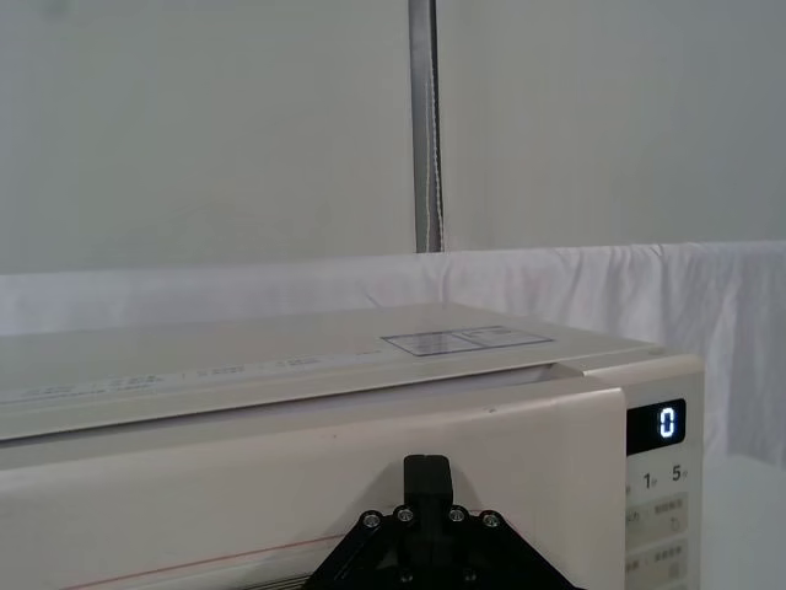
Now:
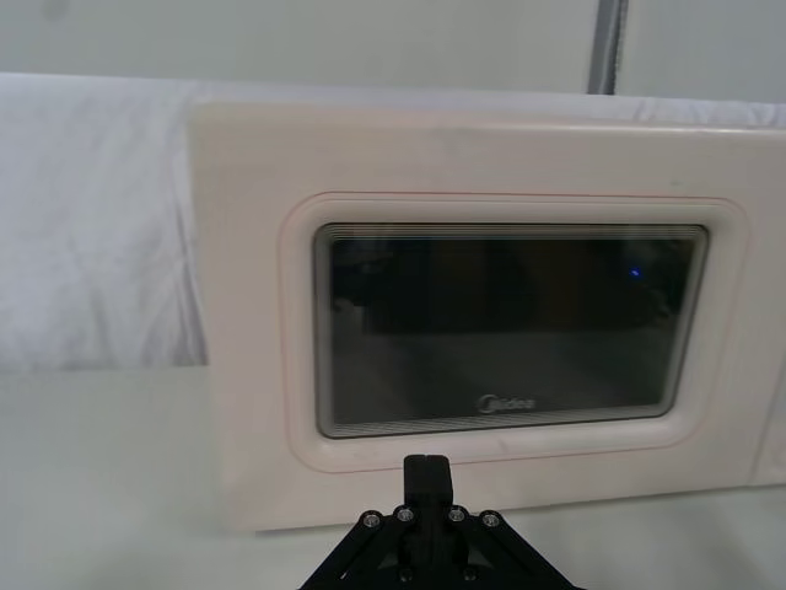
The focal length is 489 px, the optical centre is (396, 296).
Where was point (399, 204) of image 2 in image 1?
out of view
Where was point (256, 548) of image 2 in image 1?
out of view
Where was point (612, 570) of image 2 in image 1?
out of view
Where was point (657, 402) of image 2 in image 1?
out of view
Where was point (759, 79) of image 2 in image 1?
[570, 214]
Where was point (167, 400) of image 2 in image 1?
out of view
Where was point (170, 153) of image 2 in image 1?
out of view
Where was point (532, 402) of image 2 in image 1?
out of view
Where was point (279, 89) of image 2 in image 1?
[15, 283]
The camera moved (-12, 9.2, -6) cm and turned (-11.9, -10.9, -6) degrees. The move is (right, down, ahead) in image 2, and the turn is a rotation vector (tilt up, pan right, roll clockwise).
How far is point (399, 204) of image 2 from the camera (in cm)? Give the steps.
Same point in image 1: out of view, so can't triangulate
Depth ~ 23.8 cm
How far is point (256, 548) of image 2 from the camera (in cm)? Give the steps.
Same point in image 1: out of view, so can't triangulate
Depth ~ 29.9 cm
